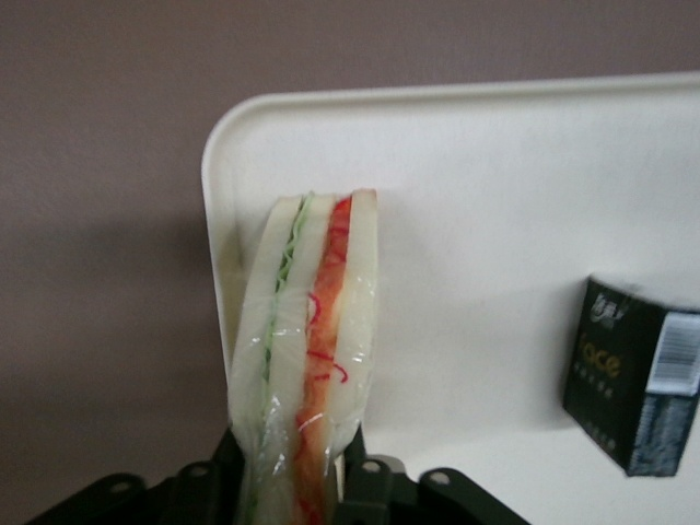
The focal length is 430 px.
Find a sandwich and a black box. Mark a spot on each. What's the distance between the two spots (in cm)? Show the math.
Sandwich: at (311, 350), depth: about 13.0 cm
Black box: at (634, 388), depth: about 17.3 cm
Difference across the image: about 13.1 cm
Depth difference = 17.3 - 13.0 = 4.3 cm
Distance = sqrt(difference across the image^2 + depth difference^2) = sqrt(13.1^2 + 4.3^2) = 13.8 cm
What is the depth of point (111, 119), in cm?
19.5
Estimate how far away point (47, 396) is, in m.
0.220
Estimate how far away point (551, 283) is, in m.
0.213
